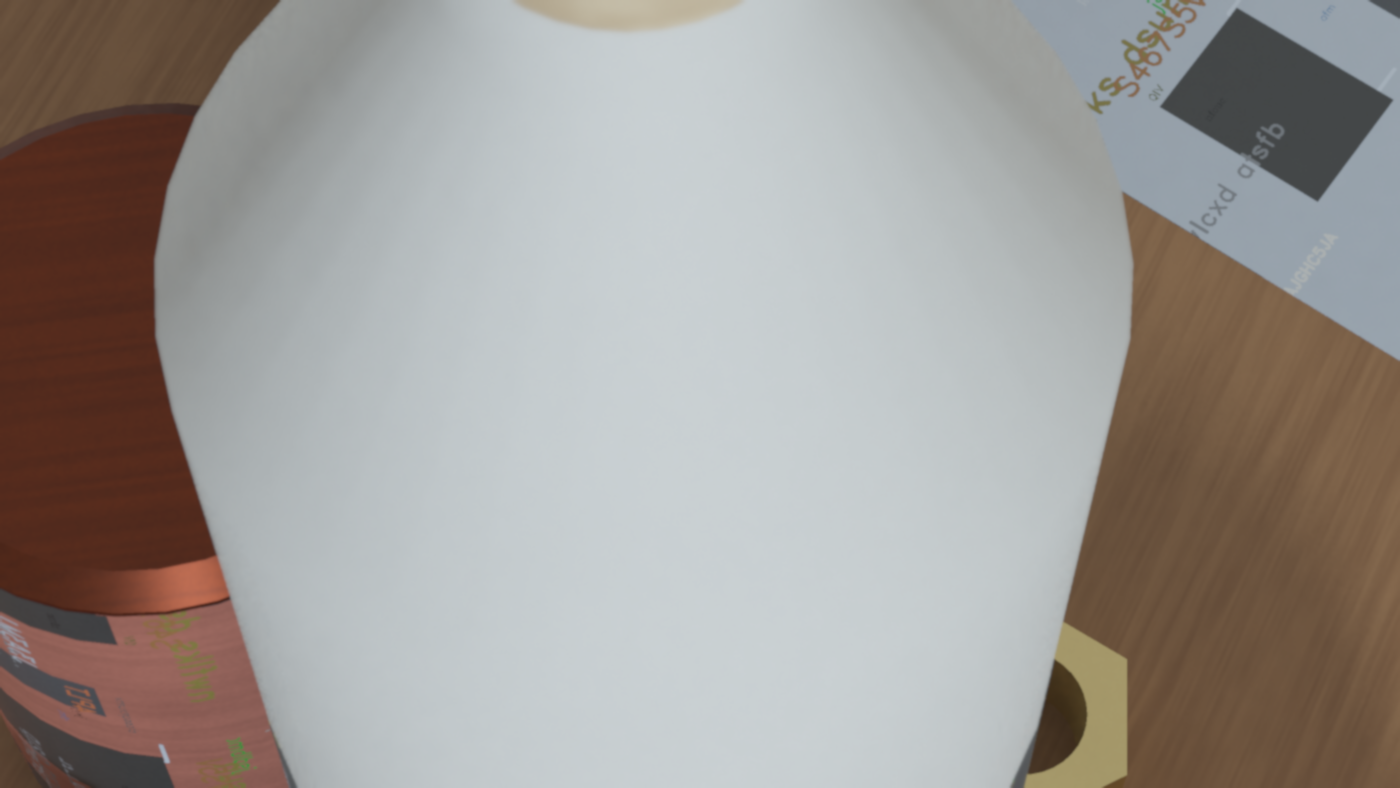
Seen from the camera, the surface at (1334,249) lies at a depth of 581 mm.
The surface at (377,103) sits 275 mm from the camera.
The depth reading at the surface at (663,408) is 278 mm.
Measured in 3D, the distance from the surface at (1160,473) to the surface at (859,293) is 292 mm.
